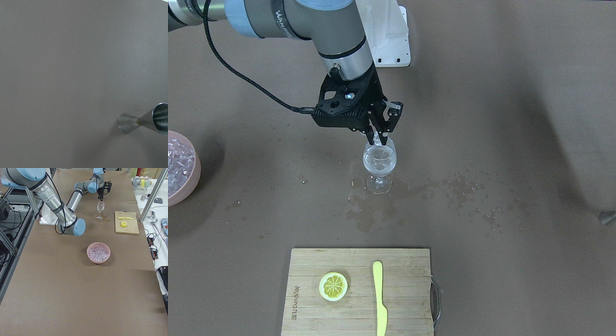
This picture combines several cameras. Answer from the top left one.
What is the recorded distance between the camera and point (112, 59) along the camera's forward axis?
38.1 centimetres

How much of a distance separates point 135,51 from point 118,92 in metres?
0.119

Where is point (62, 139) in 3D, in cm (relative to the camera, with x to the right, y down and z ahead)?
(-4.0, 10.5, 30.7)

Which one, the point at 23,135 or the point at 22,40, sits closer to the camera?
the point at 23,135

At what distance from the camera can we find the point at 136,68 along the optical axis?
0.392 meters

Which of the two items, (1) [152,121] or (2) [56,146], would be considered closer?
(1) [152,121]

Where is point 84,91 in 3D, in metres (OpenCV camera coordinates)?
(0.000, 0.015, 0.343)

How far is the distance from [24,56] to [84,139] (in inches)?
8.13

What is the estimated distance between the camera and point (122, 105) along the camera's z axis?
0.357m

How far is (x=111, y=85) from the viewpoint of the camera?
1.189 ft

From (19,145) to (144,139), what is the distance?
250mm

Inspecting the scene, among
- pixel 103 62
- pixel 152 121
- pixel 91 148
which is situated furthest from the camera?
pixel 103 62

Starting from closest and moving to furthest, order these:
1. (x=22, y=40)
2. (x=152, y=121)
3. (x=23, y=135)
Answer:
(x=152, y=121)
(x=23, y=135)
(x=22, y=40)

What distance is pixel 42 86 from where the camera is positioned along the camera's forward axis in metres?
0.323

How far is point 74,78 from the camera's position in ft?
1.133

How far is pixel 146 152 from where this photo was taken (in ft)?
1.123

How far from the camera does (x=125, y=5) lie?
17.15 inches

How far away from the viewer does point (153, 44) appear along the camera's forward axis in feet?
1.391

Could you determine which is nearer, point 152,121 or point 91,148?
point 152,121

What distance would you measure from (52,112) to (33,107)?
0.037 metres

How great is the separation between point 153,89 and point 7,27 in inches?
13.87

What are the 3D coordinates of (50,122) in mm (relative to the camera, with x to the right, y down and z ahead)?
(-64, 75, 309)
